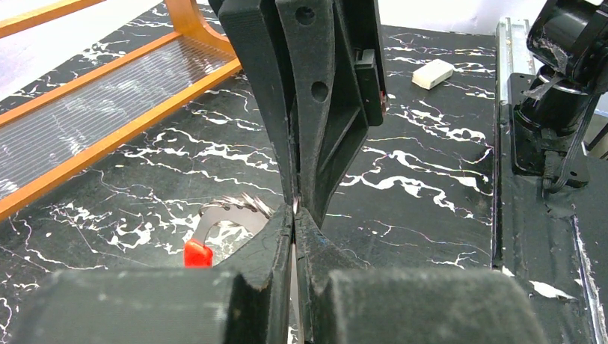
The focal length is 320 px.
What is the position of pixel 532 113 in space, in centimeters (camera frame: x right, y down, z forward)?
(26.8, -6.9, 37.9)

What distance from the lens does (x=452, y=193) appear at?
0.34 meters

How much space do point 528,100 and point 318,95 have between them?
1.164 feet

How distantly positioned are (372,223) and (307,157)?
0.607ft

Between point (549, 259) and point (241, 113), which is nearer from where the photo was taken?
point (549, 259)

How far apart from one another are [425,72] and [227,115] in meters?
0.29

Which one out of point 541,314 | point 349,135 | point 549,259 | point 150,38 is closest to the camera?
point 349,135

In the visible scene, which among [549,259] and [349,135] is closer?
[349,135]

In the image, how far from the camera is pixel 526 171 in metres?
0.35

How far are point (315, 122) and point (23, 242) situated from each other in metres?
0.35

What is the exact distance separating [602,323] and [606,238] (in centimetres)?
8.8

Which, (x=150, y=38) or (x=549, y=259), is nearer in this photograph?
(x=549, y=259)

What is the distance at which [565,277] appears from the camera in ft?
0.91

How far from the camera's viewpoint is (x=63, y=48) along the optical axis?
580mm

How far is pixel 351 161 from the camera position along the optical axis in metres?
0.20

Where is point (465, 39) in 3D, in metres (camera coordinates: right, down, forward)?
(0.279, -0.229, 0.560)

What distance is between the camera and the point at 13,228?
0.33 metres

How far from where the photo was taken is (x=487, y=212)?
1.054 ft

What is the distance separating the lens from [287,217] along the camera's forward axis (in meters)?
0.13

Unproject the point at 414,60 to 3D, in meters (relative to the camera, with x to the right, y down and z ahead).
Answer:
(0.177, -0.179, 0.518)

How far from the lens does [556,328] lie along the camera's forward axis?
9.88 inches

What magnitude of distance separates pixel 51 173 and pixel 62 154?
0.06 metres

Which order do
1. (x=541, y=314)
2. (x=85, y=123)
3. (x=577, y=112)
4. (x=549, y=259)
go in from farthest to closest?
(x=85, y=123)
(x=577, y=112)
(x=549, y=259)
(x=541, y=314)
